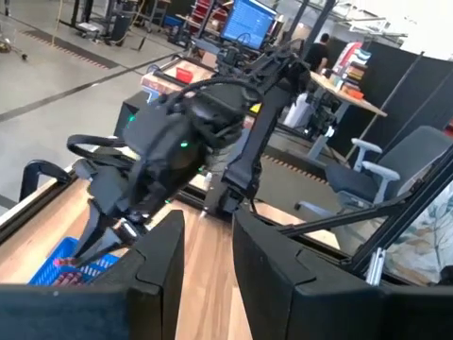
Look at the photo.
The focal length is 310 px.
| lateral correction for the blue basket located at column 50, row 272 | Left 210 millimetres. |
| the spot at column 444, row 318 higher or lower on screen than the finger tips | Lower. |
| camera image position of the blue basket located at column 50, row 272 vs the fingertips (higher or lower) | Lower. |
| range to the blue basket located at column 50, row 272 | 456 millimetres. |
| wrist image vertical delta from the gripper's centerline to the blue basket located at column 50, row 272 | Down 241 millimetres. |
